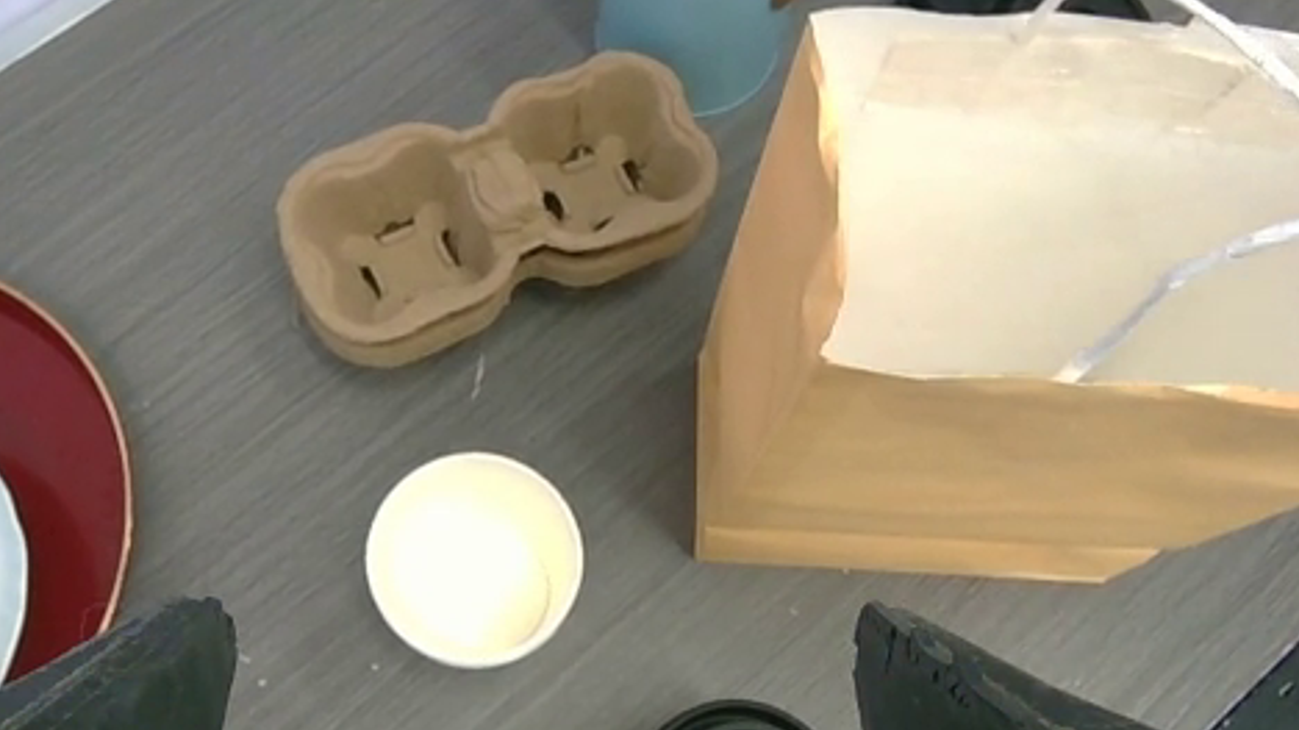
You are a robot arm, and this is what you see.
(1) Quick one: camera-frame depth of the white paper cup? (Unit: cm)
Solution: 44.9 cm
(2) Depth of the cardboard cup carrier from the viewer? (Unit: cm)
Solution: 56.2 cm
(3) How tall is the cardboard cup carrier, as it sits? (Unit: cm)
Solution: 7.8 cm
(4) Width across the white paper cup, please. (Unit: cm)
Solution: 8.7 cm
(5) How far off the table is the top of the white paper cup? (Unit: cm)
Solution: 10.5 cm
